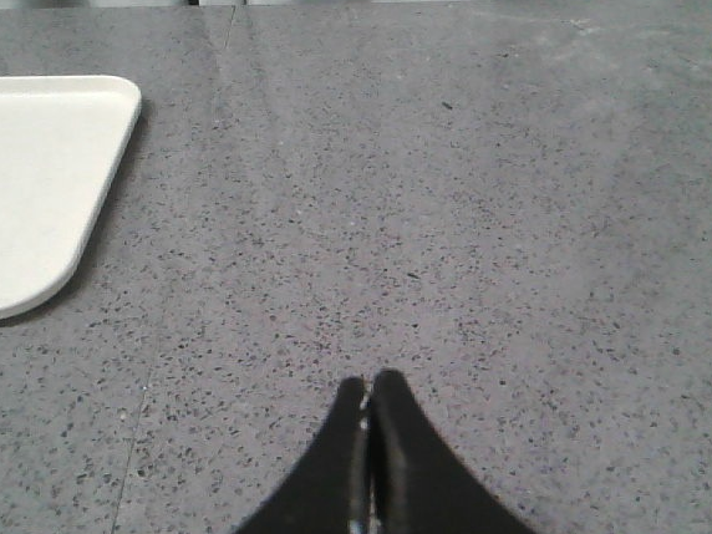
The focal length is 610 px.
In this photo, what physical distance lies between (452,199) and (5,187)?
0.26 meters

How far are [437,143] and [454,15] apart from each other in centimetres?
20.7

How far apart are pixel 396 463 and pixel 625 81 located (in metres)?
0.45

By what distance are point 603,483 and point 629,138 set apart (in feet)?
0.81

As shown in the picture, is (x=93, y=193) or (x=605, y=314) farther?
(x=93, y=193)

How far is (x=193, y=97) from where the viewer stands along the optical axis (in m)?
0.44

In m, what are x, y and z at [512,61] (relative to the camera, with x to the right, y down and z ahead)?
(0.123, -0.161, 0.477)

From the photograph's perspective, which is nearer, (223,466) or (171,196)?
(223,466)

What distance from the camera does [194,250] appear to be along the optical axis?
324 millimetres

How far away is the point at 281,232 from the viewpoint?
334mm

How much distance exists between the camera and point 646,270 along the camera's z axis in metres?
0.31

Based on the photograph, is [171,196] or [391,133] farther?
[391,133]

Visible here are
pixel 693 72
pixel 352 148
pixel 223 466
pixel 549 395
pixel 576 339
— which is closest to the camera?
pixel 223 466

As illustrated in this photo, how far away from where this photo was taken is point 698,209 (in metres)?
0.34

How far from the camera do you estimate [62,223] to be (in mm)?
336

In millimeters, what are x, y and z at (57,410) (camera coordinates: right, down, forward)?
(-122, 59, 257)

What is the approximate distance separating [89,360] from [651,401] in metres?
0.24

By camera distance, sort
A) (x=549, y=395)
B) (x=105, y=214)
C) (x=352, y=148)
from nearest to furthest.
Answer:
(x=549, y=395), (x=105, y=214), (x=352, y=148)

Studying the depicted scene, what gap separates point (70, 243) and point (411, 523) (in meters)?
0.30

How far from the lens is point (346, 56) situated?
48.4cm

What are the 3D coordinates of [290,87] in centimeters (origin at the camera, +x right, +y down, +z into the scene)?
(-4.8, -13.2, 45.0)

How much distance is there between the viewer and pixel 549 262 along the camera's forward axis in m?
0.32

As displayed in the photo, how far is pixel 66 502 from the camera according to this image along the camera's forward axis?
0.23m
